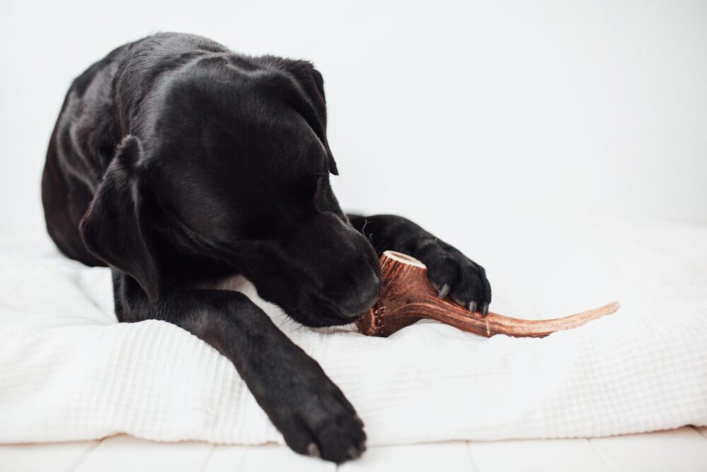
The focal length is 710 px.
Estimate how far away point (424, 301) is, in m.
0.611
